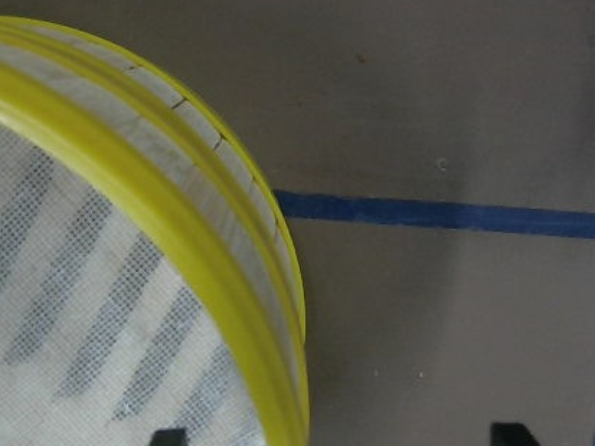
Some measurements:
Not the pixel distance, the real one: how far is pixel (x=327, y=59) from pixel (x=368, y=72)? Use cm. 1.5 cm
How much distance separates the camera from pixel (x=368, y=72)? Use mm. It's about 242 mm away.
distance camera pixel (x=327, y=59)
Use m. Maybe 0.241 m.
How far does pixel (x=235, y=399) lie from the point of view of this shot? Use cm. Estimated at 17.8 cm.
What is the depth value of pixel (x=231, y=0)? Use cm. Roughly 23.5 cm.
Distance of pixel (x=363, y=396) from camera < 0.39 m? Yes
